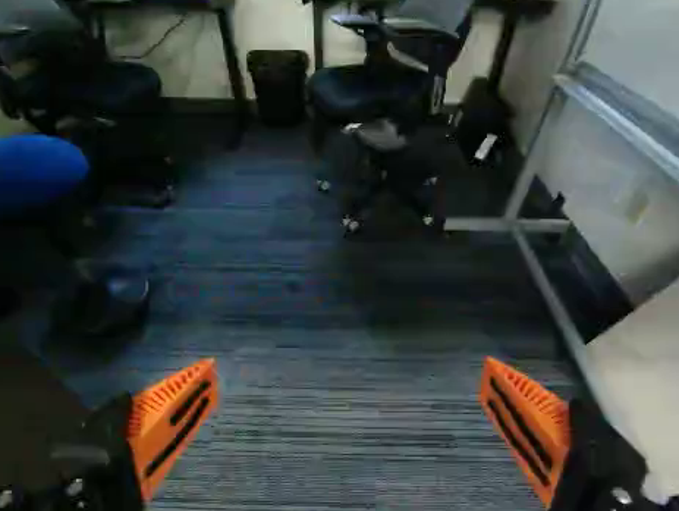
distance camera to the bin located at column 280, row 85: 7.4 feet
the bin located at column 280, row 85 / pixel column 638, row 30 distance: 6.0 feet
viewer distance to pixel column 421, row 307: 4.2 feet
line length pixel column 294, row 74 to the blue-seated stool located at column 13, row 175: 5.8 feet
